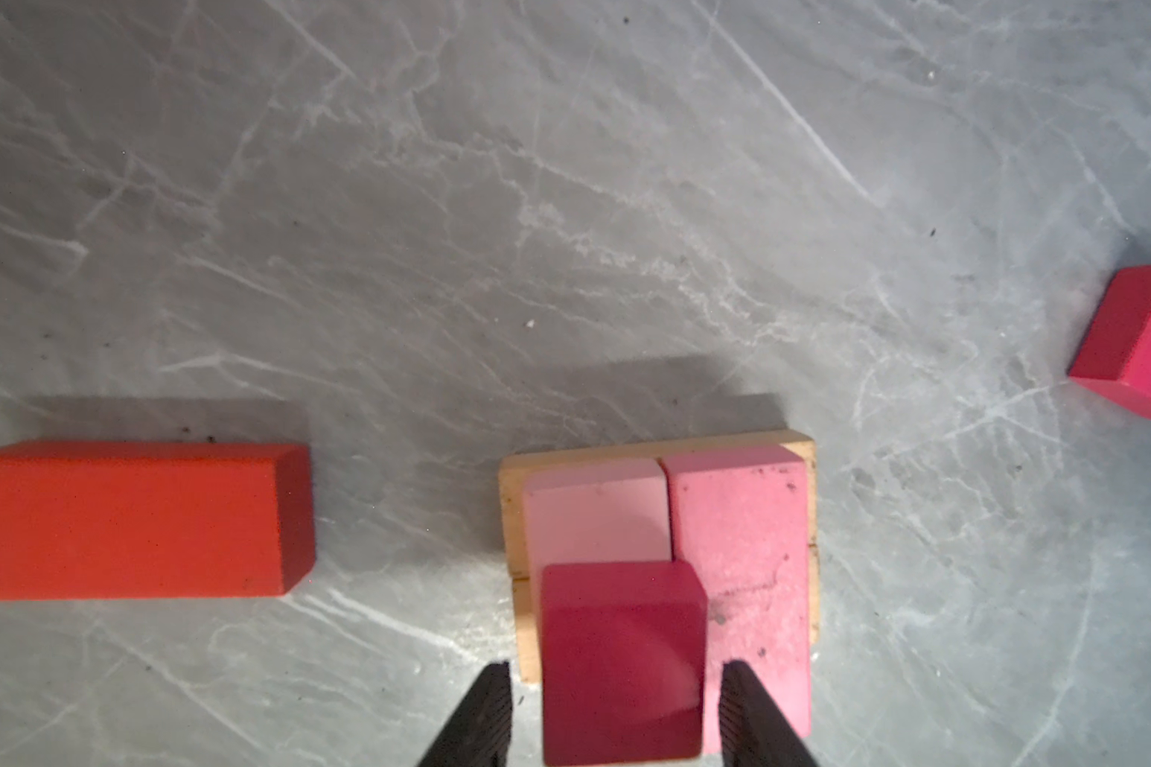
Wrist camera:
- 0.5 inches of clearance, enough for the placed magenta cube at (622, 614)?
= No
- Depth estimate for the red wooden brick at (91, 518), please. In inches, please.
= 4.1
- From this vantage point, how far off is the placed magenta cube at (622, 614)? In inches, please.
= 3.5
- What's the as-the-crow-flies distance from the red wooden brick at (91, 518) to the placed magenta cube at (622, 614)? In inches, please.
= 4.5
